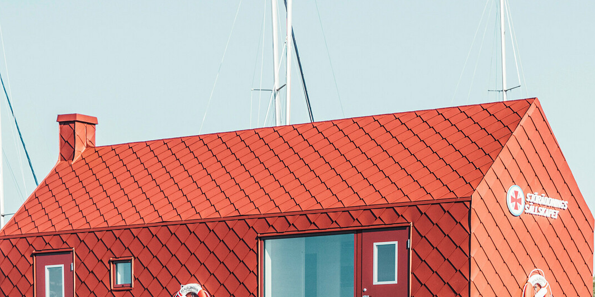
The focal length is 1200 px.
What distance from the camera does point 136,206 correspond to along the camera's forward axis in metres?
25.8

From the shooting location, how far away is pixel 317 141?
2494 cm

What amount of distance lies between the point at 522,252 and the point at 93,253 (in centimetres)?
916

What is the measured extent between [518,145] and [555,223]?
2087 millimetres

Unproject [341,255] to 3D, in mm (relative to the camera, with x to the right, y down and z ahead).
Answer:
(868, 2106, 23607)

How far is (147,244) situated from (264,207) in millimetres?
2890

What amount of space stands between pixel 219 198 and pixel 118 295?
3.01 meters

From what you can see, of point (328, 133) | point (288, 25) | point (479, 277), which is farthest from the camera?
point (288, 25)

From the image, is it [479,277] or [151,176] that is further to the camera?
[151,176]

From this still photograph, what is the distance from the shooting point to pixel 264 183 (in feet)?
80.1

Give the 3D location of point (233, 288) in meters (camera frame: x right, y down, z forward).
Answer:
(-1.23, 2.75, 23.70)

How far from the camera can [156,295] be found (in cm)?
2486

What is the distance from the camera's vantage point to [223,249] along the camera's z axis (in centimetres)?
2394

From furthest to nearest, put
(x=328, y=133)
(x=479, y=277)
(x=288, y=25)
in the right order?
1. (x=288, y=25)
2. (x=328, y=133)
3. (x=479, y=277)

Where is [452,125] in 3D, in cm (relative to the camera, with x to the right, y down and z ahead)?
(305, -46, 2341)

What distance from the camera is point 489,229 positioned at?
2145 cm

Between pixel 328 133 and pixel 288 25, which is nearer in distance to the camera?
pixel 328 133

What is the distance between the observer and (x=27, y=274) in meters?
27.0

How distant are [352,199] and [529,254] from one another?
3631mm

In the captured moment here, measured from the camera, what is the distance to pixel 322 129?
993 inches

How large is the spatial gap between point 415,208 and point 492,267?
5.81 feet

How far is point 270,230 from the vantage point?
23235 mm

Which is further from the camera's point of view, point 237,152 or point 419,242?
point 237,152
